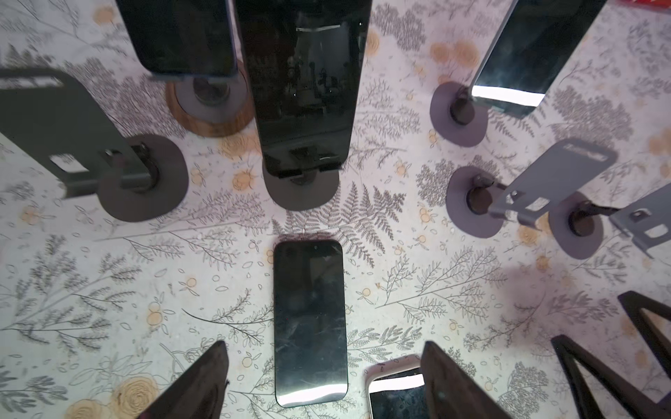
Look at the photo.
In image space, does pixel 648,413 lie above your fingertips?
no
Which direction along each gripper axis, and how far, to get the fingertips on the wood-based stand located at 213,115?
11.5 cm left, 6.8 cm up, 20.5 cm forward
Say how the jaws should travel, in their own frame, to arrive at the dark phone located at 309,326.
1.4 cm left, 10.6 cm down, 10.4 cm forward
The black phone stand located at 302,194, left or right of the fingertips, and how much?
2.3 cm left
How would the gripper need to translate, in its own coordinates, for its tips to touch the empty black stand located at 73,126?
15.6 cm left, 7.1 cm up, 9.7 cm forward
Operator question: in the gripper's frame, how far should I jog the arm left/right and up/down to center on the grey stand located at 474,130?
19.8 cm right, 4.7 cm up
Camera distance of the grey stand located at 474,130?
approximately 30.8 cm
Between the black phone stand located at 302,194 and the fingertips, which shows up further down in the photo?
the fingertips
